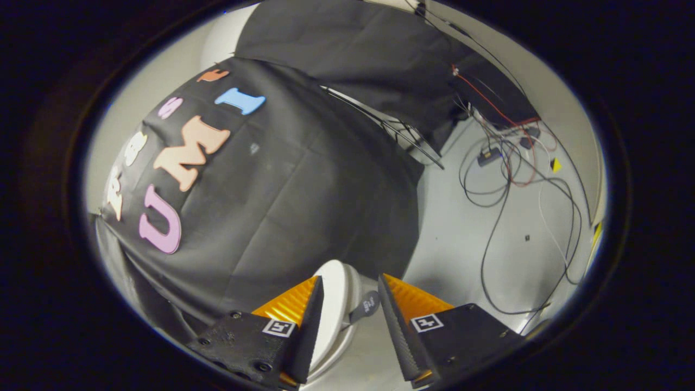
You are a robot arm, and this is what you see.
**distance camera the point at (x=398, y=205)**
742 millimetres

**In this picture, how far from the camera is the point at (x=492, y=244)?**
312 millimetres

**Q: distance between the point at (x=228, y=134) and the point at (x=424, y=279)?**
980 millimetres

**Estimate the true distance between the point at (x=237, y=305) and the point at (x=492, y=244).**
909 millimetres

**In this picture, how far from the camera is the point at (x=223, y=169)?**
529 millimetres

